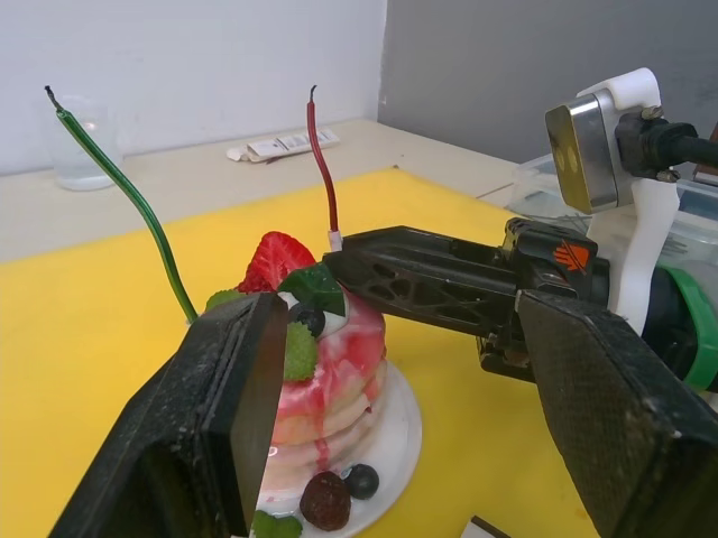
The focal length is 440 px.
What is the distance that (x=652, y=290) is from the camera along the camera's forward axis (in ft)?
0.49

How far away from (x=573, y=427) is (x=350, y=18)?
33.05 inches

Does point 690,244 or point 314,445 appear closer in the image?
point 314,445

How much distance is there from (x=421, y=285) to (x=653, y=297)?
79 millimetres

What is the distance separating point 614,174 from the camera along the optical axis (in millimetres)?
140

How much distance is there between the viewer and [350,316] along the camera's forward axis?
178 mm

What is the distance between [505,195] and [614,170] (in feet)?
1.41

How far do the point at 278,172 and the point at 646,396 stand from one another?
0.56 m

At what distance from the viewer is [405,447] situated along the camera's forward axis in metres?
0.20

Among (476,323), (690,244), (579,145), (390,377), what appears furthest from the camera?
(690,244)

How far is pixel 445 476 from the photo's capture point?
20.0 cm

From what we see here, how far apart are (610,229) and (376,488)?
13.2 centimetres

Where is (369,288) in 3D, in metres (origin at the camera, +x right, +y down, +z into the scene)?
(0.004, 0.007, 0.185)

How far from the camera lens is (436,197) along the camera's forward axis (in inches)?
19.30

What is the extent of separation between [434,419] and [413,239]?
0.10 meters

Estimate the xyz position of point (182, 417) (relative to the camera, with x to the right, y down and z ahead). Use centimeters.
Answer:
(-2.2, 1.8, 5.5)

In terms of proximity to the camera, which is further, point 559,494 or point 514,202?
point 514,202

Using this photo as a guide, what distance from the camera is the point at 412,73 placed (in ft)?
2.71

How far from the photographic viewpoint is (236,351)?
0.211 feet

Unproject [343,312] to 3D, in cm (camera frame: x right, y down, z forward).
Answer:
(-0.7, 1.6, 17.5)

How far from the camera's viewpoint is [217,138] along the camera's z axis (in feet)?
2.21

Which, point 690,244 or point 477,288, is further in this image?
point 690,244

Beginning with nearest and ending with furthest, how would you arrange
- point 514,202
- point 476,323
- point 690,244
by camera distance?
point 476,323 < point 690,244 < point 514,202
